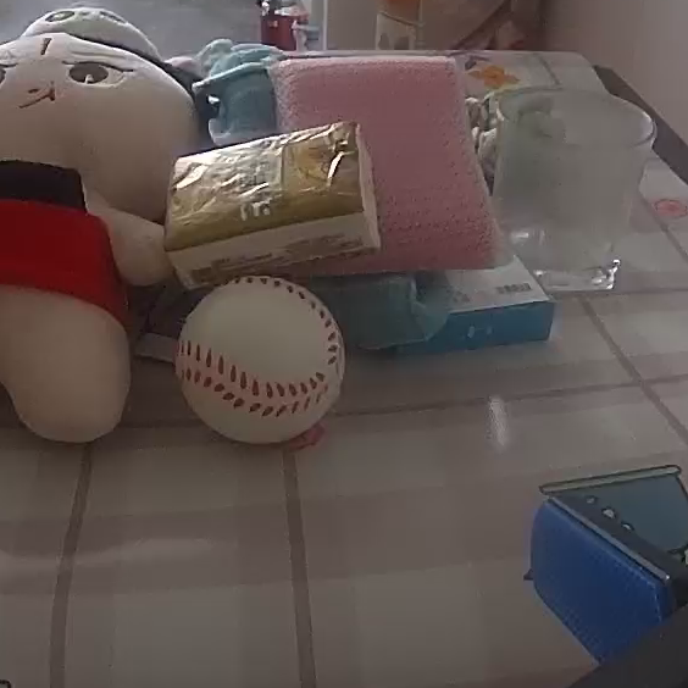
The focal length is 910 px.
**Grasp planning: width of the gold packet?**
Around 3 inches.

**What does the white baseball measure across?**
Around 2 inches.

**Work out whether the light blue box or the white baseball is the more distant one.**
The light blue box.

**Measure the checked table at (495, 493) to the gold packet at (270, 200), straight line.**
Around 5 inches.

